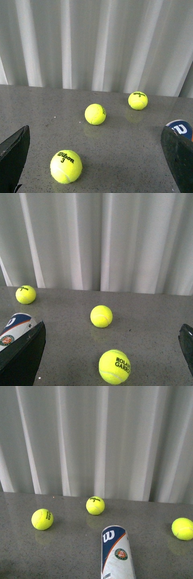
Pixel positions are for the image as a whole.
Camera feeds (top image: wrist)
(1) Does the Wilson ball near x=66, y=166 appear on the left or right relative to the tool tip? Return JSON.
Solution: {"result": "left"}
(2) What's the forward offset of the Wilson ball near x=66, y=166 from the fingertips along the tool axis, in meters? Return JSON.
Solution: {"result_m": 0.131}
